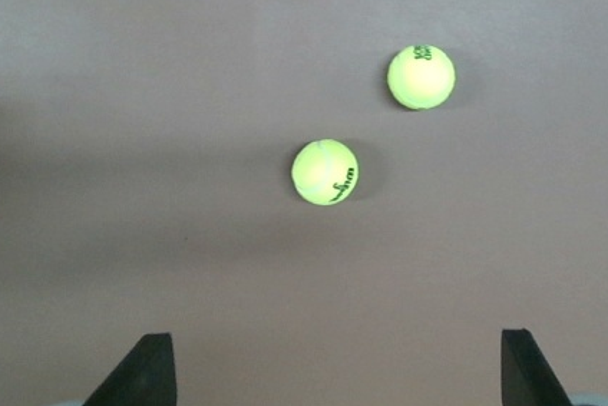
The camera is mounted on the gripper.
From this vantage point, how far off is the tennis ball @ (x=324, y=168) (centimeters)? Answer in a sentence. Answer: The tennis ball @ (x=324, y=168) is at a depth of 55.4 cm.
What's the lateral misalignment of the tennis ball @ (x=324, y=168) relative to the jaws (centimeters)? Answer in a sentence. Answer: To be in line with the tennis ball @ (x=324, y=168), the fingertips should slide 3.5 cm to the left.
